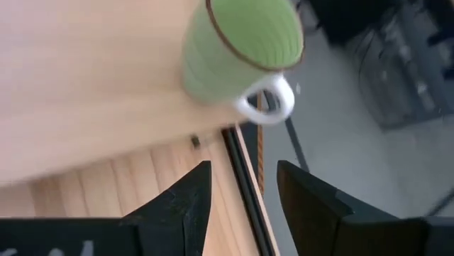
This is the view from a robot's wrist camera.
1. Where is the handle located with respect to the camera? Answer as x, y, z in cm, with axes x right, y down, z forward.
(3.9, -3.3, 17.2)
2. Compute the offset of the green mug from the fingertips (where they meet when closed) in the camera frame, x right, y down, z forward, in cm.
(0.2, -10.2, 8.4)
